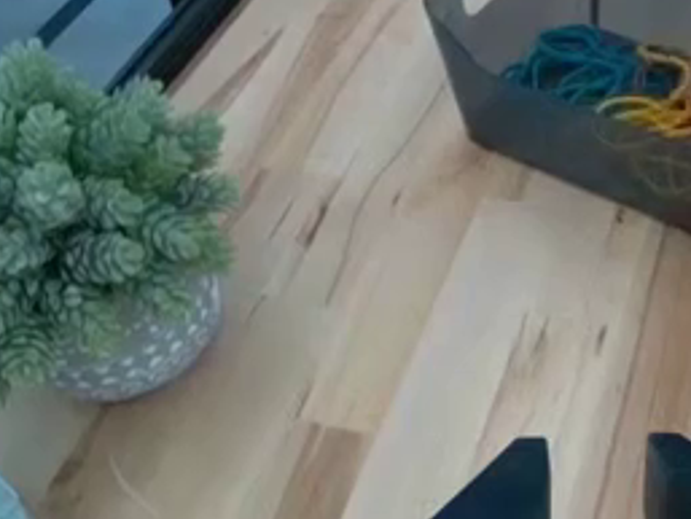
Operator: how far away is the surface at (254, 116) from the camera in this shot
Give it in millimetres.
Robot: 543 millimetres
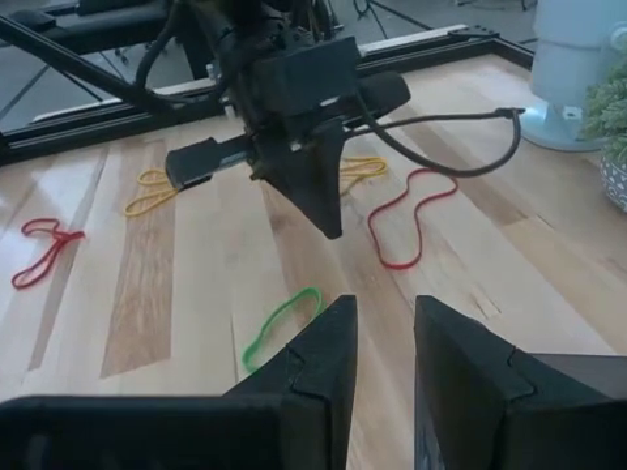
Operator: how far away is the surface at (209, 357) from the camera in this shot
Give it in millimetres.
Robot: 286 millimetres
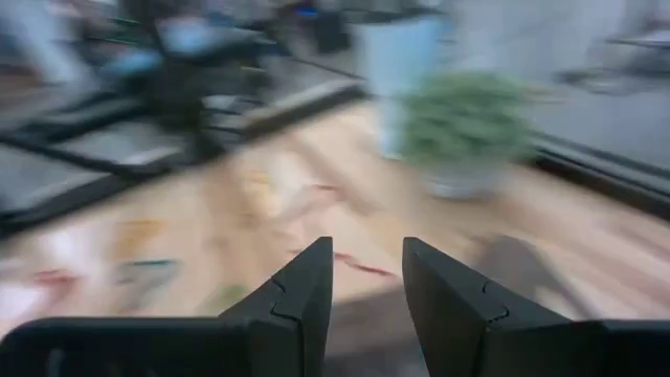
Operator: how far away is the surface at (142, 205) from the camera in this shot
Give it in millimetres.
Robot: 582 millimetres
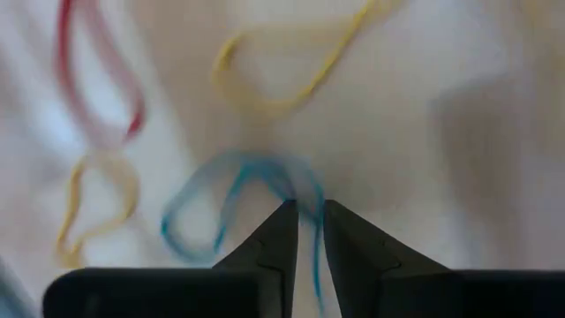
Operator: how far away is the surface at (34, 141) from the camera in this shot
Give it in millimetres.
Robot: 130 millimetres
